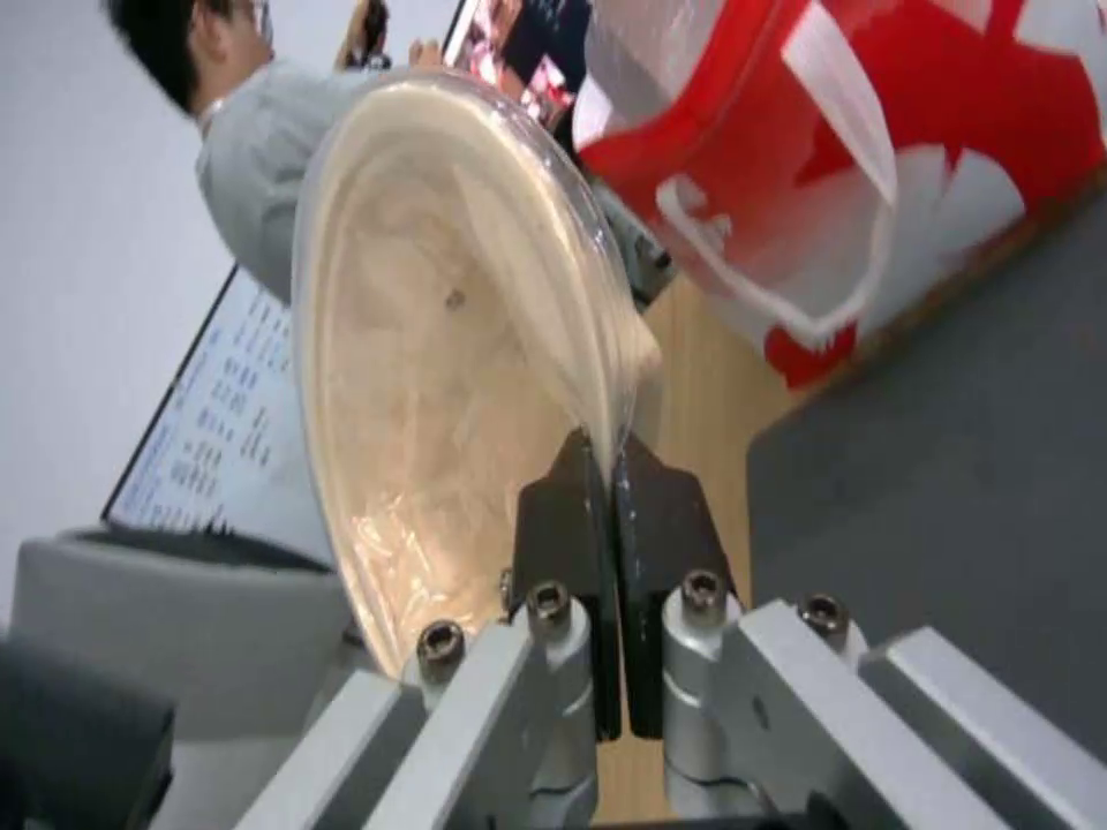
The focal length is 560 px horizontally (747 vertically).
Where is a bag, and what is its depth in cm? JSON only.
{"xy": [820, 157], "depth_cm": 31.6}
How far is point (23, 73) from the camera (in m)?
2.531
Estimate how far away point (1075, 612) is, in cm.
29.9
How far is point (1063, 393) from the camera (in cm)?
34.1
